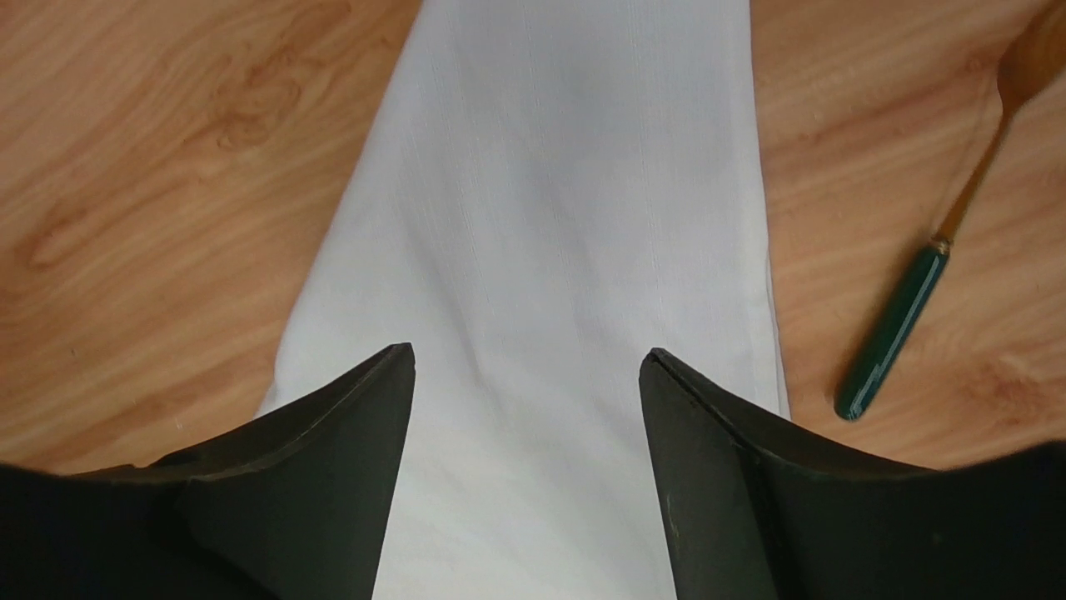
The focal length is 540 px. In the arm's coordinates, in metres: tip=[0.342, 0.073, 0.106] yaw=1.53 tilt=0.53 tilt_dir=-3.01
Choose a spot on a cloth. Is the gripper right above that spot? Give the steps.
Cloth: at (545, 242)
Spot straight below the gripper: (548, 265)
Gap right in the picture ≈ -0.001 m
Gap up in the picture ≈ 0.010 m
Picture right, in the arm's axes = (cos(yaw), sin(yaw)) = (cos(1.53), sin(1.53)) = (0.041, 0.999)
Picture up, in the arm's axes = (-sin(yaw), cos(yaw)) = (-0.999, 0.041)
Move = gap right × picture right + gap up × picture up = -0.001 × (0.041, 0.999) + 0.010 × (-0.999, 0.041) = (-0.010, -0.001) m
Target = tip + move = (0.342, 0.073) + (-0.010, -0.001) = (0.332, 0.072) m
Length of the move = √((-0.010)² + (-0.001)²) = 0.010 m
Lined up (within 0.02 m)? 0.010 < 0.02, so yes
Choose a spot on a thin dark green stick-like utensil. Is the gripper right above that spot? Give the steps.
Thin dark green stick-like utensil: at (1034, 59)
Spot straight below the gripper: (548, 265)
Gap right in the picture ≈ 0.168 m
Gap up in the picture ≈ 0.079 m
Picture right, in the arm's axes = (cos(yaw), sin(yaw)) = (cos(1.53), sin(1.53)) = (0.041, 0.999)
Picture up, in the arm's axes = (-sin(yaw), cos(yaw)) = (-0.999, 0.041)
Move = gap right × picture right + gap up × picture up = 0.168 × (0.041, 0.999) + 0.079 × (-0.999, 0.041) = (-0.072, 0.171) m
Target = tip + move = (0.342, 0.073) + (-0.072, 0.171) = (0.270, 0.244) m
Length of the move = √((-0.072)² + 0.171²) = 0.186 m
Lined up (within 0.02 m)? 0.186 ≥ 0.02, so no
